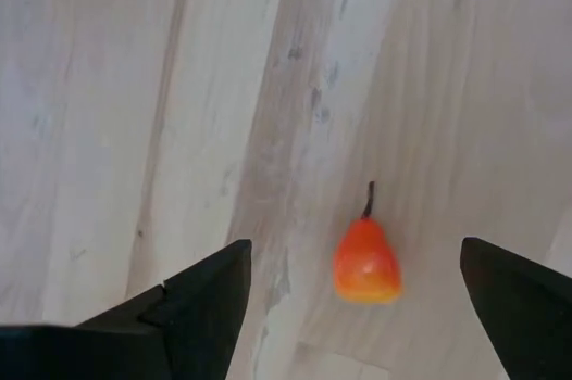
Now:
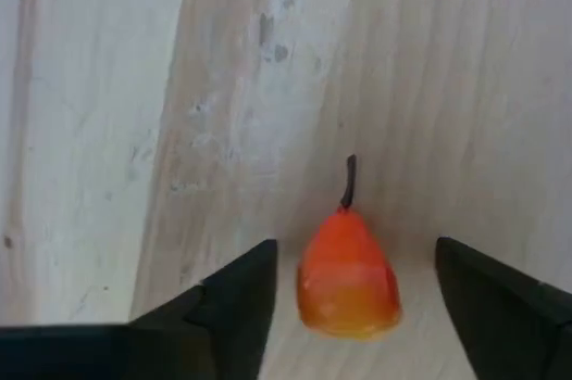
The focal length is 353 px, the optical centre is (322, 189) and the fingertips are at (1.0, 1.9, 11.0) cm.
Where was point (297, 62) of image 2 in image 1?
[336, 119]
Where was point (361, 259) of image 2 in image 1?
[375, 250]
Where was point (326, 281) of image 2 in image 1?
[352, 264]
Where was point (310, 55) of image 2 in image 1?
[345, 115]
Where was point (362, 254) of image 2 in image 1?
[376, 247]
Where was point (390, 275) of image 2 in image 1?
[394, 262]
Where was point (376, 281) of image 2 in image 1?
[384, 265]
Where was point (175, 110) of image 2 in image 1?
[254, 149]
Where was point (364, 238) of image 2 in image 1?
[378, 236]
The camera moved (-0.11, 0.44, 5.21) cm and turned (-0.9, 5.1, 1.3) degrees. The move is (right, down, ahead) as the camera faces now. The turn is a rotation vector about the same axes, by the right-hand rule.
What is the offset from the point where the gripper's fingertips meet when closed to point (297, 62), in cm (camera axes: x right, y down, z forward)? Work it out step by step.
Match in image 1: (336, 119)
Lens distortion: small
With the camera's turn undone = (336, 119) rotated by (0.9, -5.1, -1.3) degrees = (303, 113)
Disparity in y = 113 − 62 = 51 px
Pixels from centre = 113 − 189 = -76 px
Depth = (focal length × move down − pixels from centre × move ahead) / disparity = (353 × 0.44 − (-76) × 5.21) / 51 = (155.32 − (-395.96)) / 51 = 551.28 / 51 = 10.8 cm
Right of the camera = (x − centre x) × depth / focal length = (297 − 322) × 10.8 / 353 = -0.8 cm
Down from the camera = (y − centre y) × depth / focal length = (62 − 189) × 10.8 / 353 = -3.9 cm
From the fingertips = (right, down, depth) − fingertips = (-0.8, -3.9, 10.8) − (1.0, 1.9, 11.0) = (-1.8, -5.8, -0.2) cm
Between the fingers? no
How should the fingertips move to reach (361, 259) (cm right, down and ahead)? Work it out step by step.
Match in image 1: (375, 250)
Lens distortion: small
With the camera's turn undone = (375, 250) rotated by (0.9, -5.1, -1.3) degrees = (344, 243)
Disparity in x = 344 − 361 = -17 px
Pixels from centre = 344 − 322 = 22 px
Depth = (focal length × move right − pixels from centre × move ahead) / disparity = (353 × (-0.11) − 22 × 5.21) / (-17) = (-38.83 − 114.62) / (-17) = -153.45 / (-17) = 9.0 cm
Right of the camera = (x − centre x) × depth / focal length = (361 − 322) × 9.0 / 353 = 1.0 cm
Down from the camera = (y − centre y) × depth / focal length = (259 − 189) × 9.0 / 353 = 1.8 cm
From the fingertips = (right, down, depth) − fingertips = (1.0, 1.8, 9.0) − (1.0, 1.9, 11.0) = (0.0, -0.1, -2.0) cm
Between the fingers? yes
